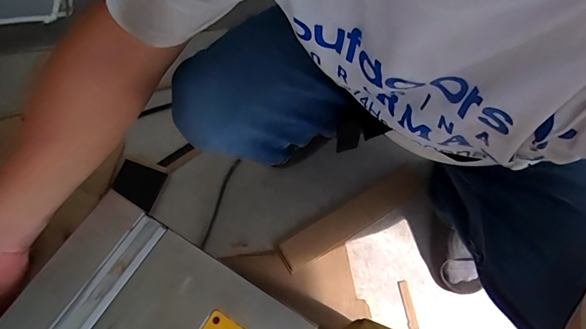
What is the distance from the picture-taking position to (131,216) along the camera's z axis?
47.5 cm

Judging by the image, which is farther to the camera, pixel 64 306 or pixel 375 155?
pixel 375 155

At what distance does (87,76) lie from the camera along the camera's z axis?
1.323 feet

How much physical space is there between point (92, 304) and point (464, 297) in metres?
0.629

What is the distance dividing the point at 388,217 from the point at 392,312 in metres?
0.177

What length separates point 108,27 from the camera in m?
0.397

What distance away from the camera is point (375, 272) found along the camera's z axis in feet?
2.402

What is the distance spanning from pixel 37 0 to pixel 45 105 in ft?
2.652

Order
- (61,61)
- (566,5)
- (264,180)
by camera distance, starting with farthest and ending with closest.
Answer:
(264,180) > (61,61) > (566,5)

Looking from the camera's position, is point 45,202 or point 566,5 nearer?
point 566,5

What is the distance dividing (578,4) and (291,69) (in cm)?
29.3

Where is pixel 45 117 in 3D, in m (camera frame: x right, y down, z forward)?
(-0.259, -0.049, 0.412)

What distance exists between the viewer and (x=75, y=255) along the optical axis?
17.76 inches

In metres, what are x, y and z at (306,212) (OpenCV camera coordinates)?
(0.027, 0.096, 0.785)

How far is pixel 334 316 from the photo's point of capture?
69.8 cm

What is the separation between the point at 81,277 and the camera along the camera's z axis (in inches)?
17.43

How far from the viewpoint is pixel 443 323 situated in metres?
0.723

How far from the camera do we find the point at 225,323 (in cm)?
42.8

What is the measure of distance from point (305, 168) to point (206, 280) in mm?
414

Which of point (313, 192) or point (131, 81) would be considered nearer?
point (131, 81)

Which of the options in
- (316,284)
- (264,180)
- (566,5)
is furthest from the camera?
(264,180)

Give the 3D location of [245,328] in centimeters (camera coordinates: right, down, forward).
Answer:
(-5.1, 17.7, 42.6)

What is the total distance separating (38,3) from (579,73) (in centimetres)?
120.6
